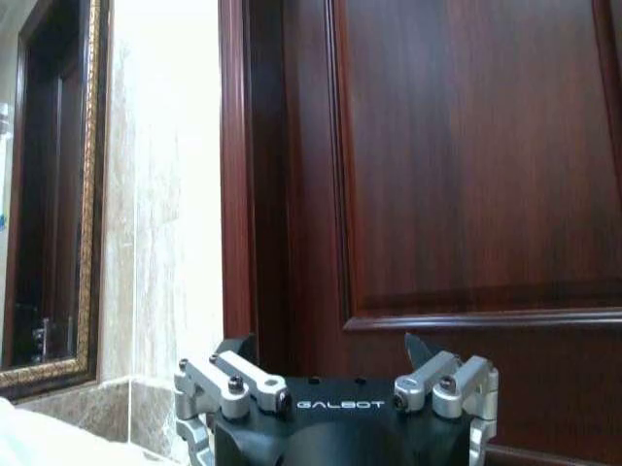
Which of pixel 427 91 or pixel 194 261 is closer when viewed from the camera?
pixel 427 91

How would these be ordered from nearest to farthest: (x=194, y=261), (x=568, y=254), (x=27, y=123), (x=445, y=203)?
(x=568, y=254) < (x=445, y=203) < (x=194, y=261) < (x=27, y=123)

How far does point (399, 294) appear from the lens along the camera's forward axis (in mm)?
544

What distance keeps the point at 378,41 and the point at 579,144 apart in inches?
13.88

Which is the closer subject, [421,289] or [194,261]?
[421,289]

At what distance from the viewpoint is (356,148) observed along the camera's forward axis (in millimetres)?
615

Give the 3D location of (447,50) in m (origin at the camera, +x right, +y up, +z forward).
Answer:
(0.226, 0.233, 0.531)

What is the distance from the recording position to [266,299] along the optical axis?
24.08 inches

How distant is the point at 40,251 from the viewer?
1.54m

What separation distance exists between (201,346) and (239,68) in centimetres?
44.3

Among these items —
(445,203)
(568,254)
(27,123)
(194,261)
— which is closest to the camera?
(568,254)

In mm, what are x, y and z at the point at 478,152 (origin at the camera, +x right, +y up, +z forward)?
(257, 96, 491)

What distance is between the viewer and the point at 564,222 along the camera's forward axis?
1.390ft

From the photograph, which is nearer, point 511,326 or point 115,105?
point 511,326

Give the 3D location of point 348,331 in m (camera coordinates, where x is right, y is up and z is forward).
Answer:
(0.065, -0.135, 0.591)

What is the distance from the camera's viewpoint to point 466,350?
18.74 inches

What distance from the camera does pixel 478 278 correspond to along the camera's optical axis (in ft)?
1.56

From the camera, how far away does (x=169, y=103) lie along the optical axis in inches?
33.29

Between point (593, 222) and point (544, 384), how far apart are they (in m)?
0.17

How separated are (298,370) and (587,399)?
452 millimetres

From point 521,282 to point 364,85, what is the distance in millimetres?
374

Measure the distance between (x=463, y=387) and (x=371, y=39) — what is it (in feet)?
1.93

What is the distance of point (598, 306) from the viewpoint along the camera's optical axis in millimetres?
398
